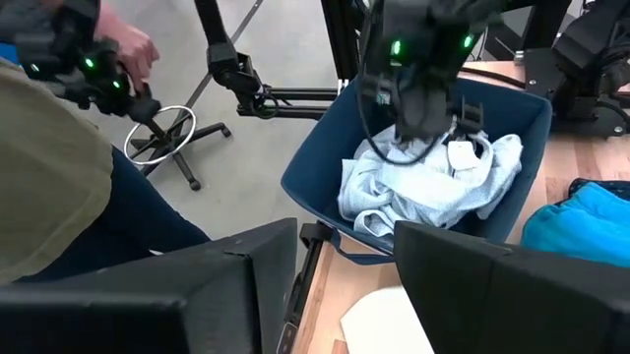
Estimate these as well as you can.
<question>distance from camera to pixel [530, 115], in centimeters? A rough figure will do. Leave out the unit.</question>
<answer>44</answer>
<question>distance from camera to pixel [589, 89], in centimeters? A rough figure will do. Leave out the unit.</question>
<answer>46</answer>
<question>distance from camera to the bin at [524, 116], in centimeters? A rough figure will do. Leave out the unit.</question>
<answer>45</answer>
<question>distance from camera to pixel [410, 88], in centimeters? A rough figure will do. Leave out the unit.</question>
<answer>39</answer>
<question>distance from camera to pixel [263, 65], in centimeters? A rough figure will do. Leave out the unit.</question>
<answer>234</answer>
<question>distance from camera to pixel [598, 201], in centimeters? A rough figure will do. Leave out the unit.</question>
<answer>33</answer>
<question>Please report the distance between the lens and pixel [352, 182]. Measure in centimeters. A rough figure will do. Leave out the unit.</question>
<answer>47</answer>
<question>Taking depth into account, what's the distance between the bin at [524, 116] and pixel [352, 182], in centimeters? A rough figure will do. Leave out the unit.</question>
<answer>26</answer>
